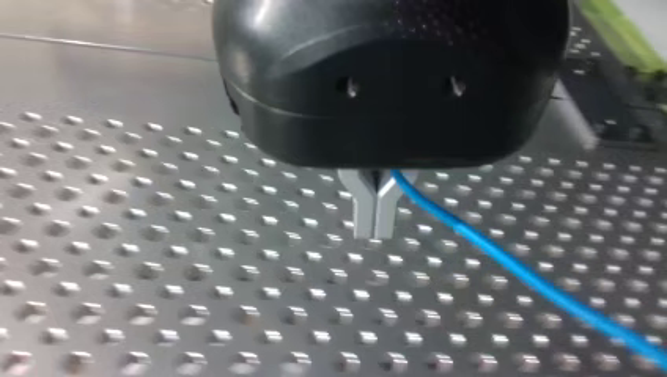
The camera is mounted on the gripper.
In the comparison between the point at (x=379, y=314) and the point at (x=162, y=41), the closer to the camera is the point at (x=379, y=314).
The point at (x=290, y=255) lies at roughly 222 mm from the camera.
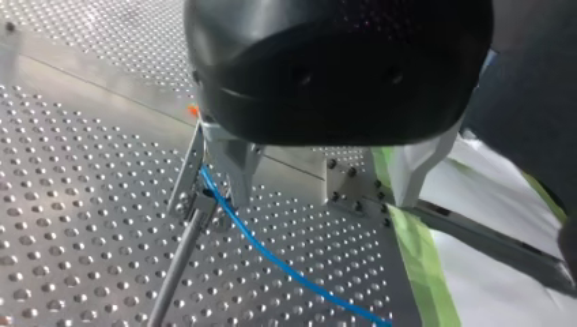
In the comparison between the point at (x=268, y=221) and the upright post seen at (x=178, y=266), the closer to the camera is the upright post seen at (x=178, y=266).
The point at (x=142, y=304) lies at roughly 280 mm from the camera.
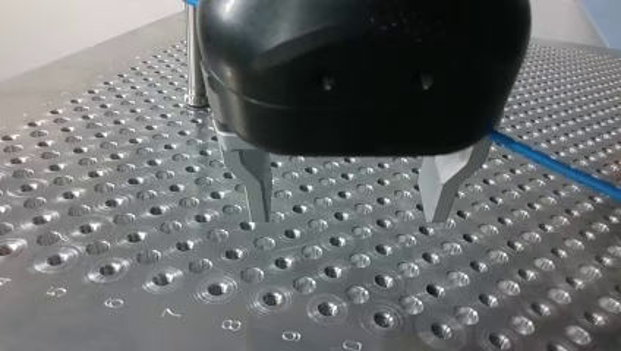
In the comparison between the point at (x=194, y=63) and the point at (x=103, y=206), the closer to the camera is the point at (x=103, y=206).
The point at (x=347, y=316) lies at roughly 155 mm from the camera.
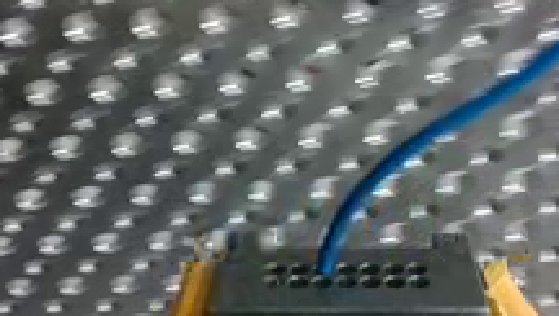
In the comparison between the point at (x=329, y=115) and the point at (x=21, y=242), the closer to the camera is the point at (x=329, y=115).
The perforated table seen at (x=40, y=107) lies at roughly 246 mm from the camera.
